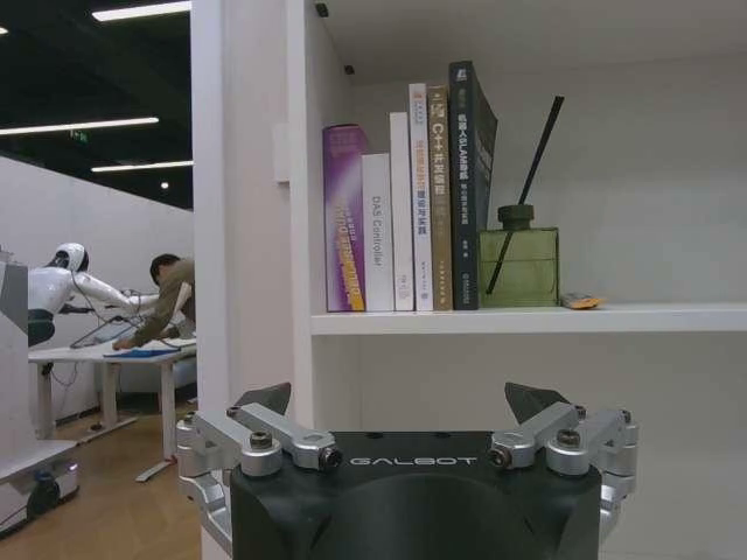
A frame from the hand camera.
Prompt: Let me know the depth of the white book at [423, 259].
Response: About 46.8 centimetres

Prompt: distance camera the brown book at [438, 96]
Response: About 46.6 centimetres

